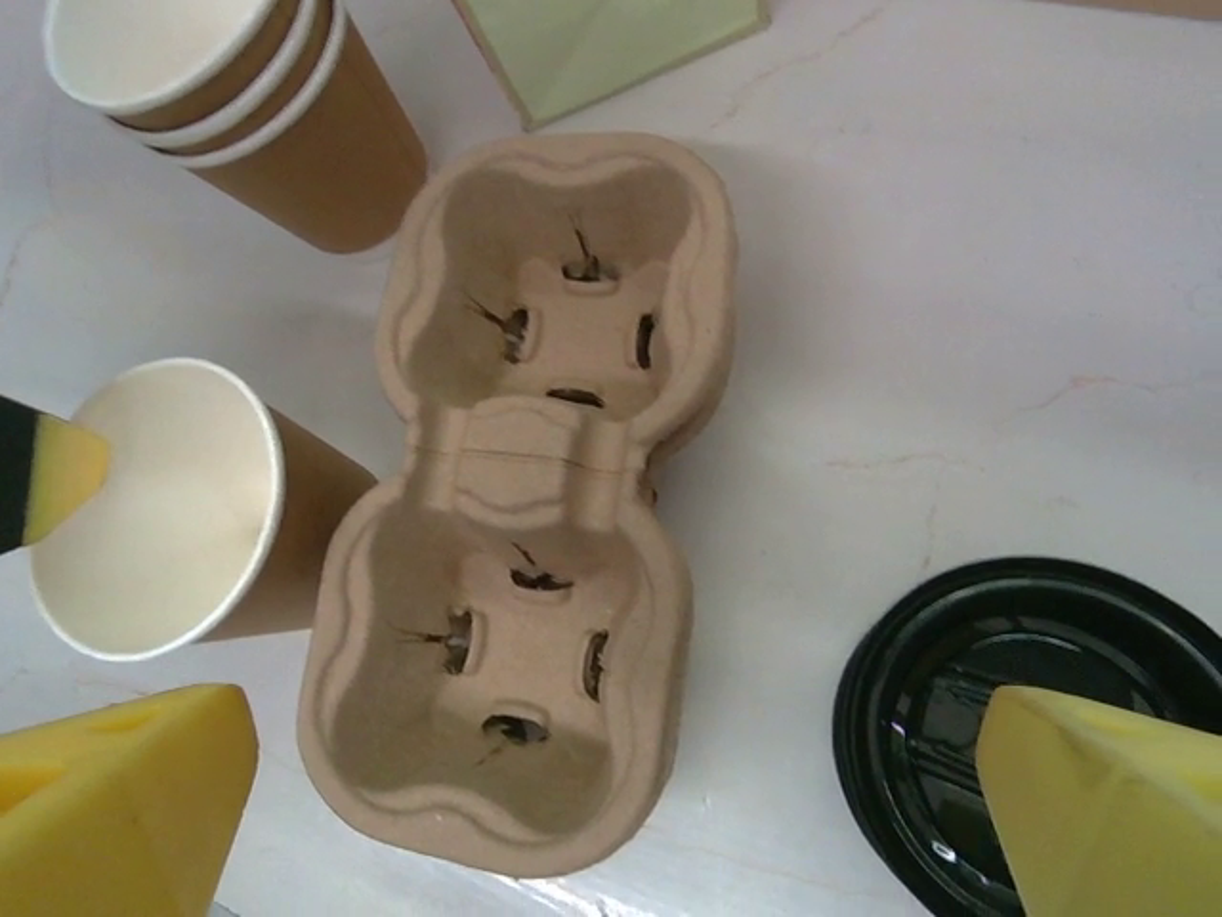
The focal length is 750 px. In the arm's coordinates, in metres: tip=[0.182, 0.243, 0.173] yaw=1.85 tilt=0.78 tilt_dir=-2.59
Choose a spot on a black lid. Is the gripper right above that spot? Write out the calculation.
Black lid: pixel (1075, 629)
Spot straight below the gripper: (742, 695)
Error right in the image ≈ 0.088 m
Error up in the image ≈ 0.018 m
Image right, in the arm's axes = (cos(yaw), sin(yaw)) = (cos(1.85), sin(1.85)) = (-0.276, 0.961)
Image up, in the arm's axes = (-sin(yaw), cos(yaw)) = (-0.961, -0.276)
Move = error right · image right + error up · image up = 0.088 · (-0.276, 0.961) + 0.018 · (-0.961, -0.276) = (-0.042, 0.080) m
Target = tip + move = (0.182, 0.243) + (-0.042, 0.080) = (0.140, 0.323) m
Length of the move = √((-0.042)² + 0.080²) = 0.090 m
Lined up (within 0.02 m)? 0.090 ≥ 0.02, so no
